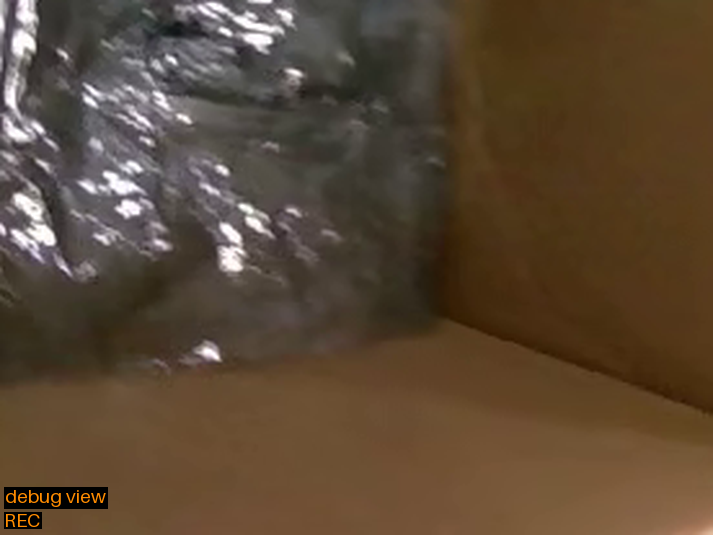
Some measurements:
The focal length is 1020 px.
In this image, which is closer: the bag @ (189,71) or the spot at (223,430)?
The spot at (223,430).
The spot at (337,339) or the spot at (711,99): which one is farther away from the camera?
The spot at (337,339).
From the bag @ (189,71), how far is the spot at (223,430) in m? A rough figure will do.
~0.10 m.
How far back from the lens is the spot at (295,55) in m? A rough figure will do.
~0.30 m.
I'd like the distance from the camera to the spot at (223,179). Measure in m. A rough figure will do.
~0.29 m.
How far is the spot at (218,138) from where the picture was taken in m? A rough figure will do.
~0.29 m.
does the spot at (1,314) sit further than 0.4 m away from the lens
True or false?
False.
